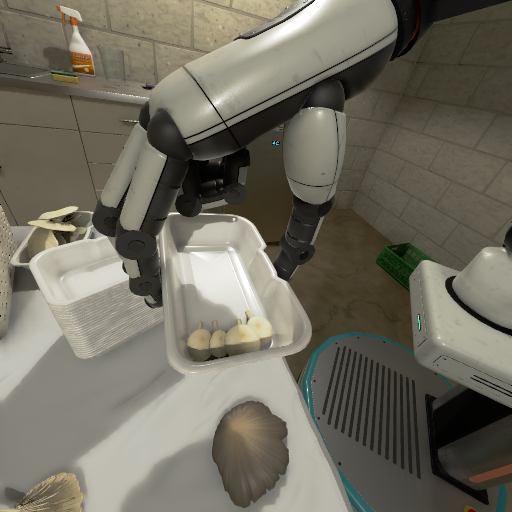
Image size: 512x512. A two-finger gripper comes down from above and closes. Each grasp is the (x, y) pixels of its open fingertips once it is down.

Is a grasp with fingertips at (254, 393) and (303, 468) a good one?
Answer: No

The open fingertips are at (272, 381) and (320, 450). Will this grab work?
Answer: No

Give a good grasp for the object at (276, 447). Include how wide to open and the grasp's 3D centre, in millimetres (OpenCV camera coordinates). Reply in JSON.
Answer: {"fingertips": [[233, 406], [269, 499]], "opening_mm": 90, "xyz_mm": [-7, 212, 265]}

